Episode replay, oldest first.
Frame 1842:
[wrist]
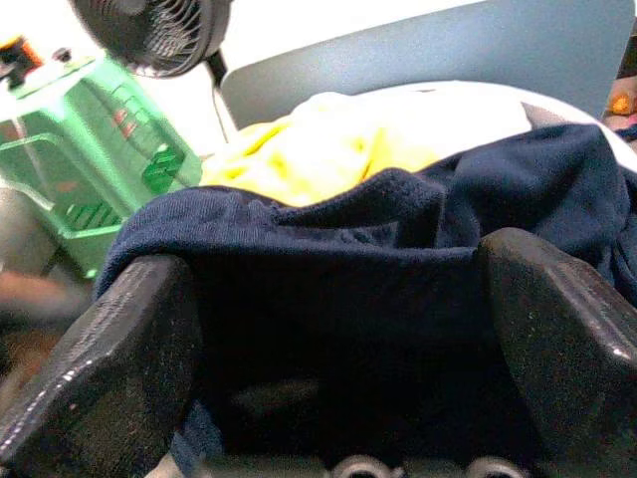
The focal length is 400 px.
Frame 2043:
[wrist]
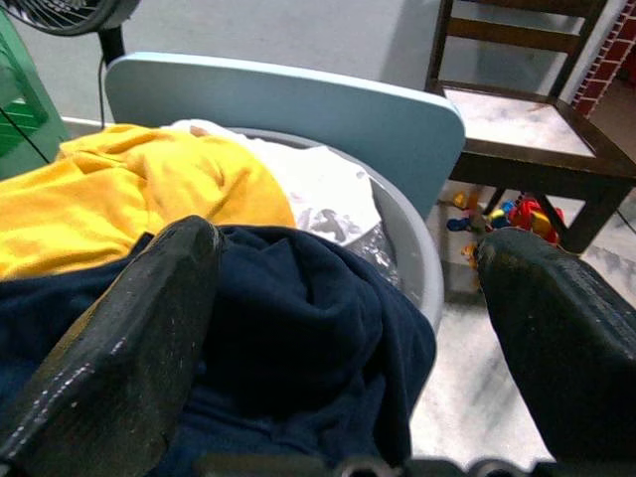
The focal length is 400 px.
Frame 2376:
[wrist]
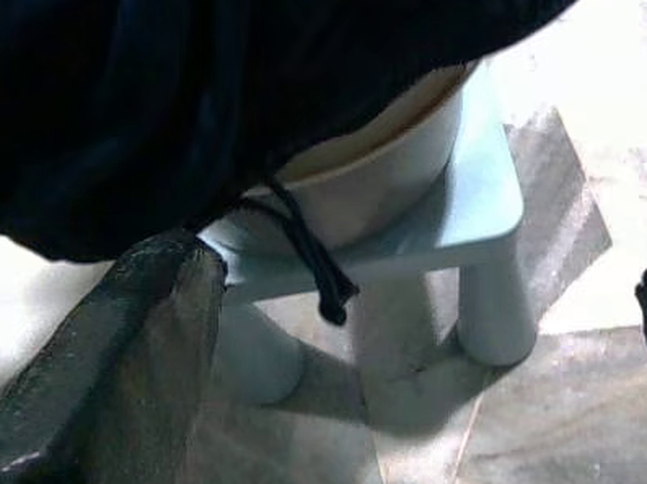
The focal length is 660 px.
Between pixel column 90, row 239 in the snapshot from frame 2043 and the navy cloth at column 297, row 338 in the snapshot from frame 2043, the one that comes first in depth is the navy cloth at column 297, row 338 in the snapshot from frame 2043.
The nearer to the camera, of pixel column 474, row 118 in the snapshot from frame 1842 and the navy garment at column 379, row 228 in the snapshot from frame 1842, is the navy garment at column 379, row 228 in the snapshot from frame 1842.
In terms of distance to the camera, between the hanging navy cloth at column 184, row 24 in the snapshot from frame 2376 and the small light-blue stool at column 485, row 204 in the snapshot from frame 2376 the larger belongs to the small light-blue stool.
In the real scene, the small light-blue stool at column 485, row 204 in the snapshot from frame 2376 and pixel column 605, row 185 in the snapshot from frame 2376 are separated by 33.6 cm, point to point.
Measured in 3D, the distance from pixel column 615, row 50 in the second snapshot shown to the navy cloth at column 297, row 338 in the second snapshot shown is 126.8 cm.
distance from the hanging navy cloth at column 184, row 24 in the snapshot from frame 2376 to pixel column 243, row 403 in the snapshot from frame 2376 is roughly 60.4 cm
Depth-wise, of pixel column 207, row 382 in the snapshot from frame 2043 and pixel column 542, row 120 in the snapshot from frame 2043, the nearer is pixel column 207, row 382 in the snapshot from frame 2043.
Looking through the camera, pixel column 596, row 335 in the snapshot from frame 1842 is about 6.2 cm away.
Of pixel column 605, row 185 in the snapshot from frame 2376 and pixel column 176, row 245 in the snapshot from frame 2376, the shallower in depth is pixel column 176, row 245 in the snapshot from frame 2376.
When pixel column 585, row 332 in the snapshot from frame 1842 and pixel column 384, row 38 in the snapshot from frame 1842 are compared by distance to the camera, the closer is pixel column 585, row 332 in the snapshot from frame 1842.
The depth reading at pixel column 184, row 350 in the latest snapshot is 8.6 cm.
